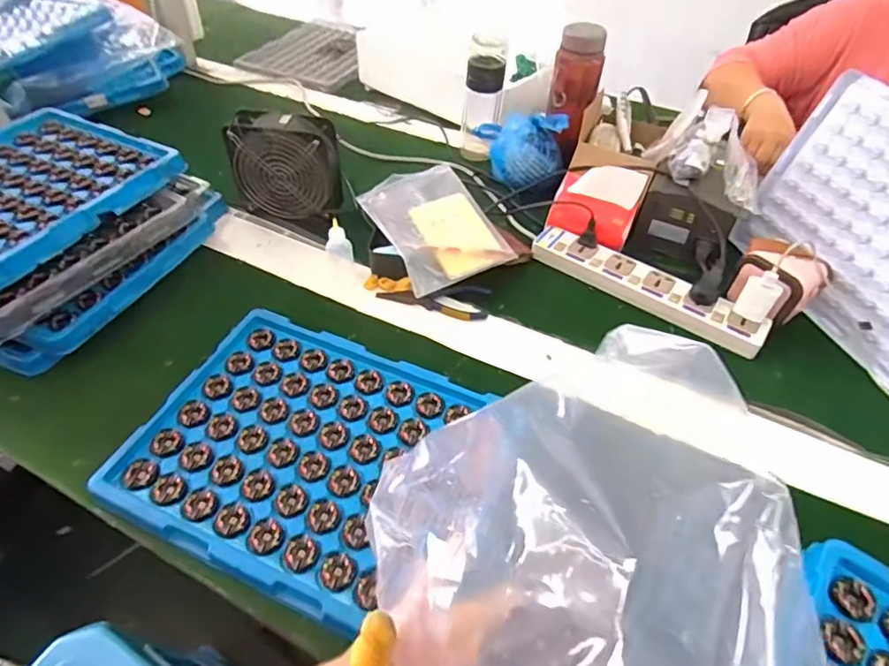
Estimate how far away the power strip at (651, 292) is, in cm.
73.2
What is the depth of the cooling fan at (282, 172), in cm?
80.0
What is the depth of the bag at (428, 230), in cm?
73.0
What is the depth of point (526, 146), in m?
0.85
